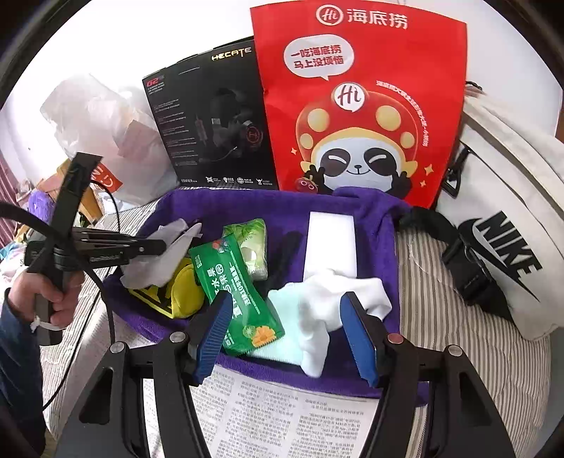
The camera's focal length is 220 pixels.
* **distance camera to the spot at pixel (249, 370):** 5.7 in
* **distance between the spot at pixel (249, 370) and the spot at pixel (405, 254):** 8.4 in
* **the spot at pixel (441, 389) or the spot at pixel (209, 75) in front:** the spot at pixel (441, 389)
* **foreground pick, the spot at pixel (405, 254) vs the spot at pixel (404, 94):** the spot at pixel (404, 94)
